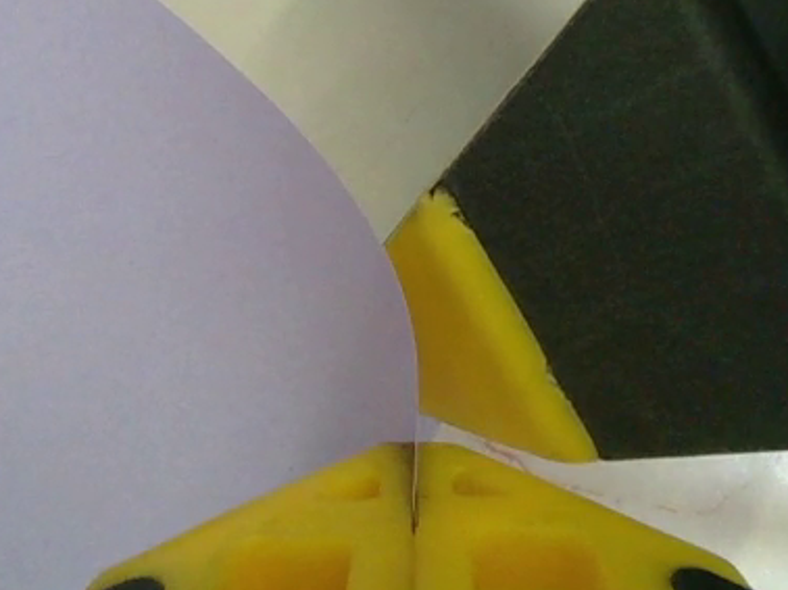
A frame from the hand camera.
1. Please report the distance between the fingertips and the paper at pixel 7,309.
approx 6.7 centimetres
